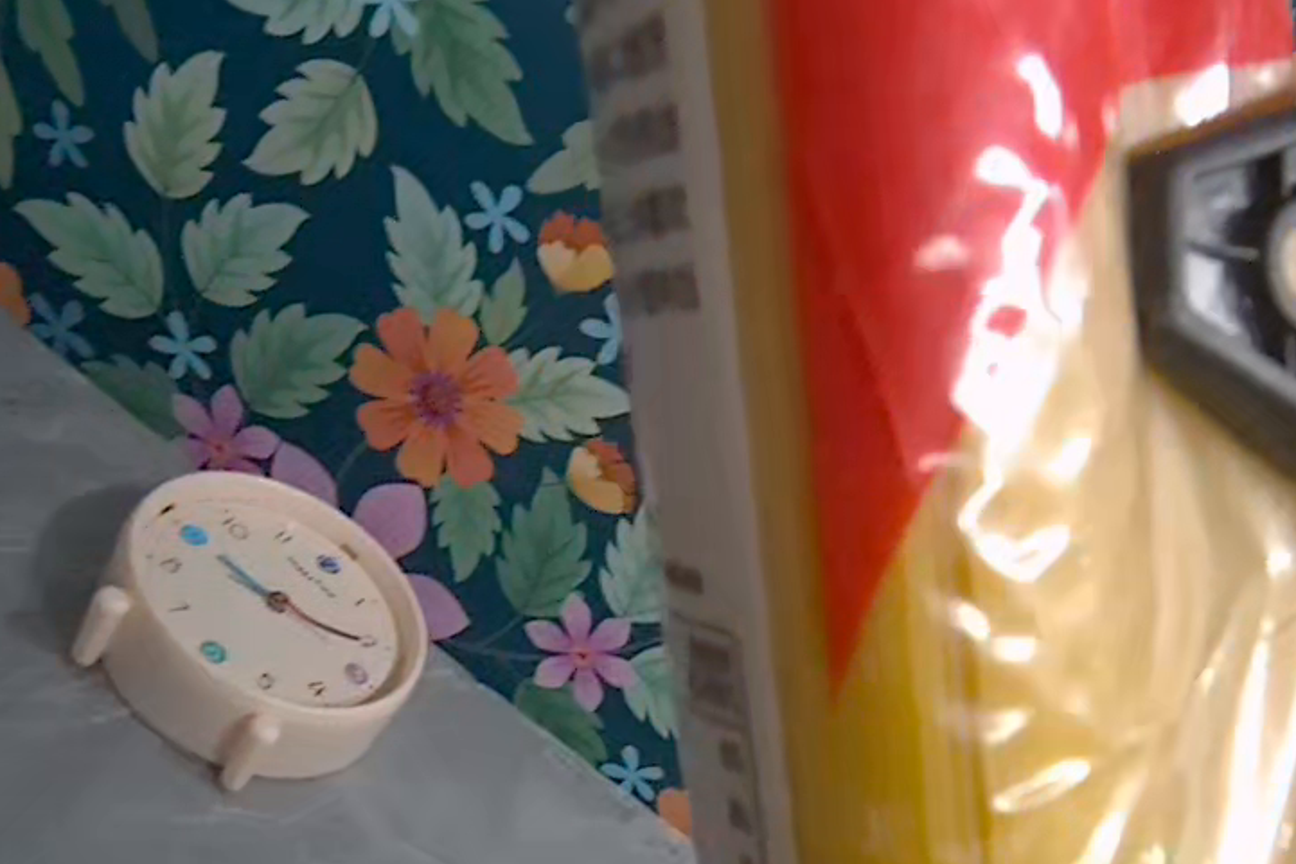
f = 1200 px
**Question:** To get to the pack, must the cream alarm clock move right or left in the picture?
**Answer:** Right.

**Question:** I need to know whether the cream alarm clock is too wide for fingers that open to 5 centimetres. Is it?
**Answer:** Yes.

**Question:** quick depth q: does the pack need to go farther from the cam or closer to the cam to get to the cream alarm clock?
**Answer:** Farther.

